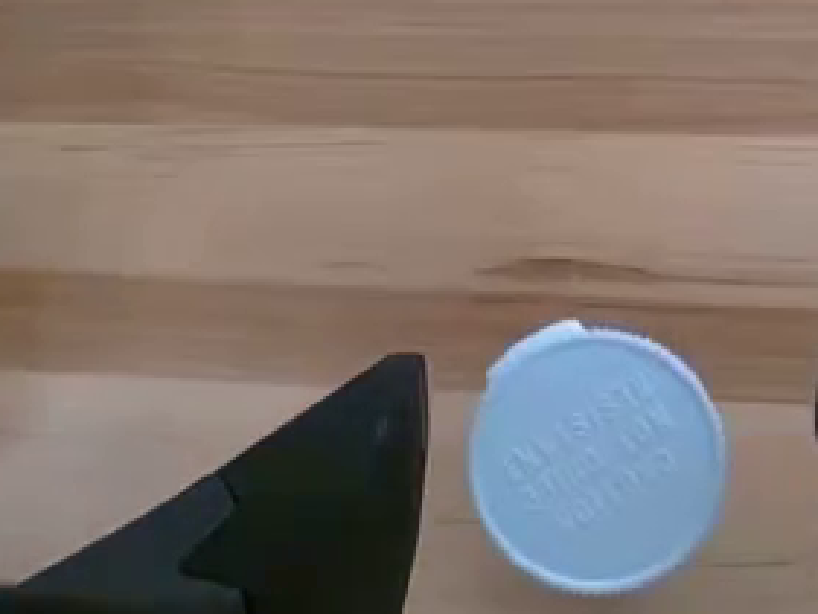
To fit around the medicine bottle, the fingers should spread 1.0 in.
